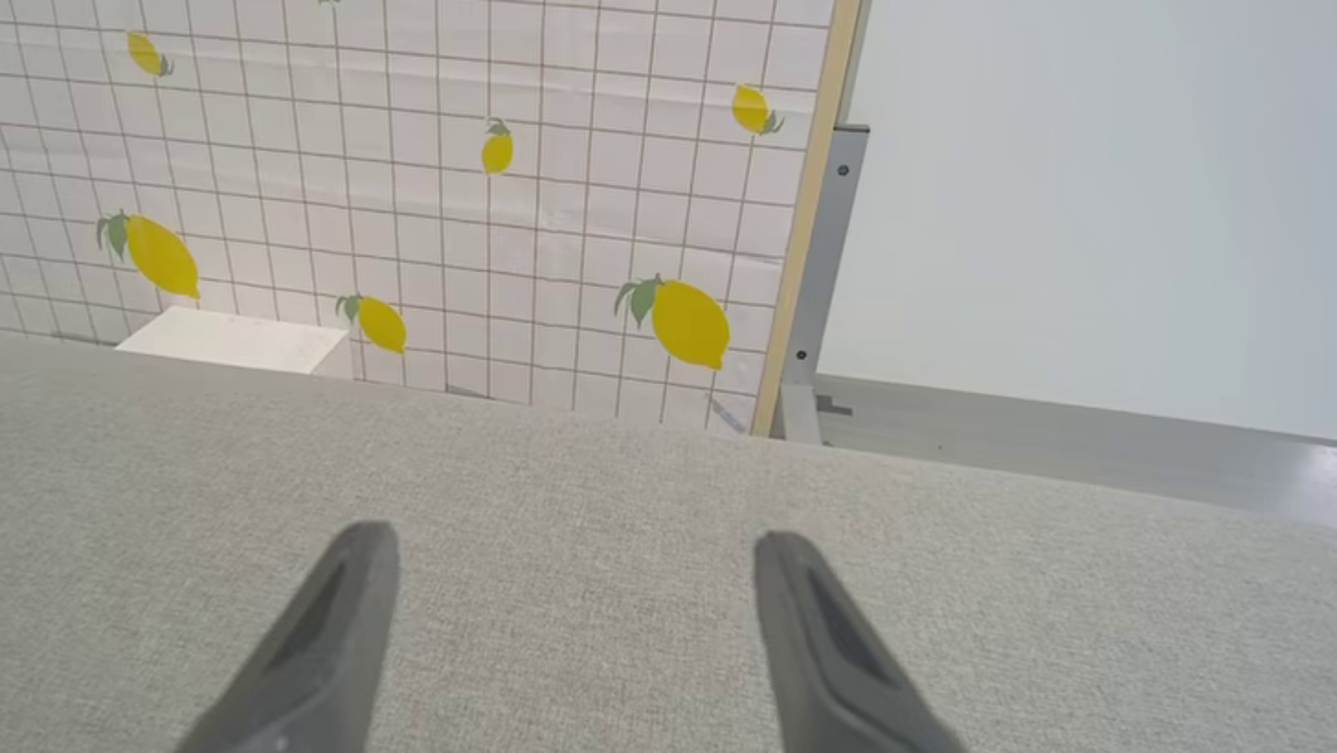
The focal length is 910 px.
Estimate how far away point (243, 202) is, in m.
0.95
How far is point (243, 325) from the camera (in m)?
1.01
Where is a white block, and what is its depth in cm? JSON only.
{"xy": [269, 340], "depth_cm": 99.3}
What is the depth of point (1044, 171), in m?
0.94
